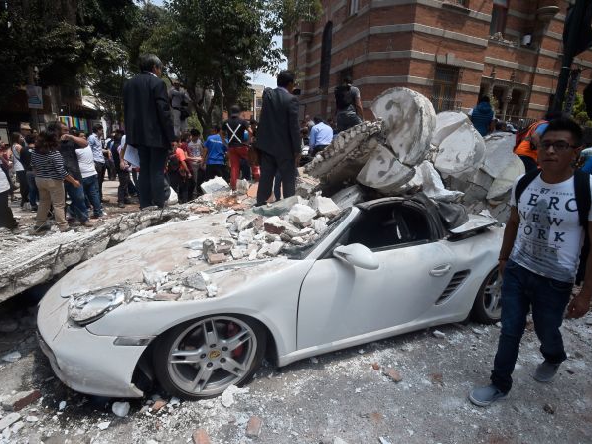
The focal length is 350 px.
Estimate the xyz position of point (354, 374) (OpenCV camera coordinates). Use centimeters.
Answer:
(43, 114, 259)

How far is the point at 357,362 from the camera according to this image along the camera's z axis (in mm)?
2722

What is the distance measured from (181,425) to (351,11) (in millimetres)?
16558

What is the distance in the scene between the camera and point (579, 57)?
16709mm

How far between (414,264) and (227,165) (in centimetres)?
653

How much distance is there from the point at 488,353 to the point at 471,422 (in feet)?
2.90

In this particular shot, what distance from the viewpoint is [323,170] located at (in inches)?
149

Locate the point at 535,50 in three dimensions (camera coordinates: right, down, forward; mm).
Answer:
(10535, -7545, 15252)

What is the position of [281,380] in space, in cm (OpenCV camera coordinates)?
(-10, 113, 249)

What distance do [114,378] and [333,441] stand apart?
4.31 feet

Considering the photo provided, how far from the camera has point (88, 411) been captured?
2168 mm

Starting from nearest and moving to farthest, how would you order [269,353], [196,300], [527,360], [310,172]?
[196,300]
[269,353]
[527,360]
[310,172]

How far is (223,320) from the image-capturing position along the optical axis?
2.22m

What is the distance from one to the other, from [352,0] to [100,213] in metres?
13.6

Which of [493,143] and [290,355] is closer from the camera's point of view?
[290,355]

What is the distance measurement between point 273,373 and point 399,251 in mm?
1315

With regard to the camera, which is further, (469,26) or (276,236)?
(469,26)

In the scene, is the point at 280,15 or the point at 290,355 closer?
the point at 290,355

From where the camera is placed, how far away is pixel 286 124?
4392 mm

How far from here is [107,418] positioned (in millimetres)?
2121

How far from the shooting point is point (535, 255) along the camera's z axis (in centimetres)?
217

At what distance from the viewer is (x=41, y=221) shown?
5.43 m

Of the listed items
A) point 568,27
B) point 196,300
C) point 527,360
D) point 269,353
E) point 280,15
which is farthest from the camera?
point 280,15
